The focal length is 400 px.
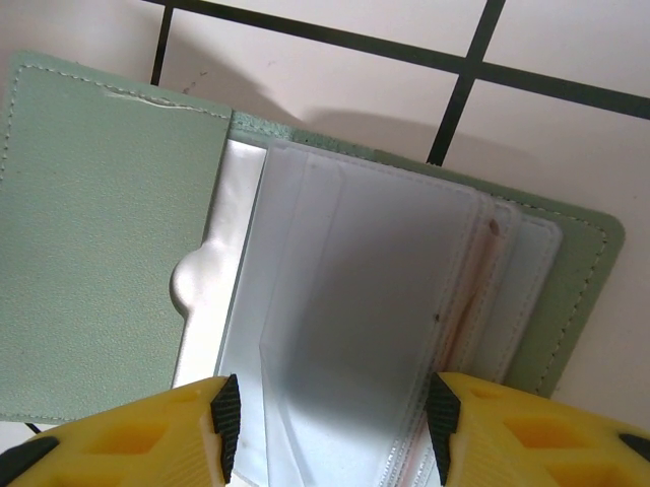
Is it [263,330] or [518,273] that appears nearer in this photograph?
[518,273]

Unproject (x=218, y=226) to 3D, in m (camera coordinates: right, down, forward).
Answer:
(-0.031, -0.006, 0.116)

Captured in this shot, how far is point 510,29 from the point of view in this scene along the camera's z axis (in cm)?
9.0

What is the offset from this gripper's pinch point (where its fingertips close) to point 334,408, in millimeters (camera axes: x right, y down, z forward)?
(0, 6, 7)

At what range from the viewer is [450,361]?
9.1cm

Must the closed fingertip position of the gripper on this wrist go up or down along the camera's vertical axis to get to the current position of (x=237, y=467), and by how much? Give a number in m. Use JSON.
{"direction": "down", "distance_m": 0.031}

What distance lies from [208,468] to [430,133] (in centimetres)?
8.8

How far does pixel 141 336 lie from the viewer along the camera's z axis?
4.77 inches

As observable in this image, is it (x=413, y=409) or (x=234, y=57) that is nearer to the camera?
(x=413, y=409)

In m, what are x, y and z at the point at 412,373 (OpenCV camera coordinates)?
(0.020, 0.029, 0.093)

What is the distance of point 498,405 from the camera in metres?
0.072

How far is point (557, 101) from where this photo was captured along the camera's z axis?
88mm

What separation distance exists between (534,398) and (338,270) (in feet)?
0.158

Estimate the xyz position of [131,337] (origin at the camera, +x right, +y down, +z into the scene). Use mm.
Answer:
(-59, 27, 121)

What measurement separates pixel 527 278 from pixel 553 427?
32 millimetres

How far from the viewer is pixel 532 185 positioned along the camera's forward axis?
0.301 ft

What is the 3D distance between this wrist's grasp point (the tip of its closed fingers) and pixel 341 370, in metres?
0.007

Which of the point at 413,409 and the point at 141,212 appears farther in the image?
the point at 141,212

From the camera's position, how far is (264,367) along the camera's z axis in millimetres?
109

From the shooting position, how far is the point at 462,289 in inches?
3.46

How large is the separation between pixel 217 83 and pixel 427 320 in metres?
0.095

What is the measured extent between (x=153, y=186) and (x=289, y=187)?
0.041m

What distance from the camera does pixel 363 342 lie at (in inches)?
3.77

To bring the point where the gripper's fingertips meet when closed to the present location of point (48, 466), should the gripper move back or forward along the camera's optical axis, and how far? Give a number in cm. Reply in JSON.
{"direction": "back", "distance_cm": 3.7}

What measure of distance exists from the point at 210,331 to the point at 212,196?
41 mm
